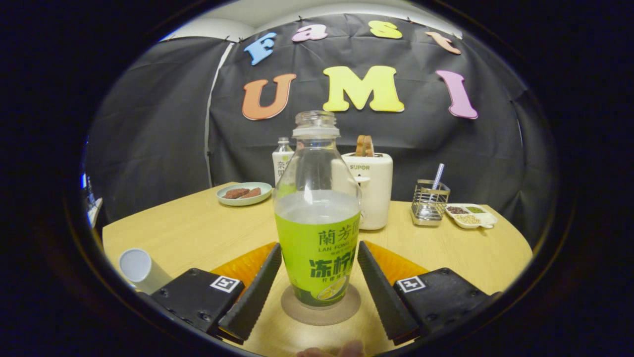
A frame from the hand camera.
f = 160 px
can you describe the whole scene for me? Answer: a clear bottle with a bright green label stands between two black gripper jaws on a light wooden table. behind it there's a cream toaster with bread sticking out, a plate of brown food, a wire holder and a small divided dish. colourful letters spelling "fast umi" hang on a black backdrop at the back.
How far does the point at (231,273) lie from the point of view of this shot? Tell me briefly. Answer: Somewhere near 7.9 centimeters.
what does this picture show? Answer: a gripper's view of a green-labelled bottle on a wooden table, with a toaster and some food behind it and big colourful letters on a black backdrop.
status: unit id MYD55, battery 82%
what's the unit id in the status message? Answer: the unit id is MYD55.
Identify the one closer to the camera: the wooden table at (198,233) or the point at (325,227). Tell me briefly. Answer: That would be the point at (325,227).
